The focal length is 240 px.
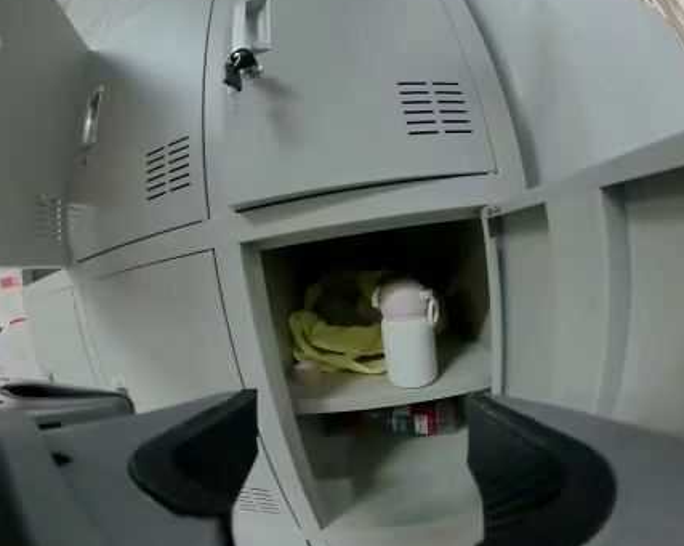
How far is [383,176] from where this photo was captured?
20.3 cm

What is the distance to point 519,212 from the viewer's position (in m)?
0.157

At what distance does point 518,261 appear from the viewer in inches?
6.83

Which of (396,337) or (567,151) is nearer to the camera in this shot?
(567,151)

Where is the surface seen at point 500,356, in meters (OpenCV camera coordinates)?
(0.165, 0.088, 0.214)

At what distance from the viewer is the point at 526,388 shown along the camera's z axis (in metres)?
0.173

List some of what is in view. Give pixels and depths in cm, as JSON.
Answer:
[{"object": "white lidded cup", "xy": [409, 337], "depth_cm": 28.3}]

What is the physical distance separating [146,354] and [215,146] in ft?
0.863

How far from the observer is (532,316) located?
0.160 meters

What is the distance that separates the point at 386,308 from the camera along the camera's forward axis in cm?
29.4

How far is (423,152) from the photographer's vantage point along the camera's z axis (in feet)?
0.657

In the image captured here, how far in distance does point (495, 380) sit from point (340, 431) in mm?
412

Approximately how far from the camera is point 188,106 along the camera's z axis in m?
0.221

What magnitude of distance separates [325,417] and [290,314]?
0.310 meters

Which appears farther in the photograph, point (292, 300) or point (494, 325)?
point (292, 300)

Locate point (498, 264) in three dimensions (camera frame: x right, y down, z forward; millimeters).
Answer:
(151, -8, 206)

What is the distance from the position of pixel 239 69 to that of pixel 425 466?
632 mm

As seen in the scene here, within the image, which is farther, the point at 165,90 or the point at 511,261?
the point at 165,90
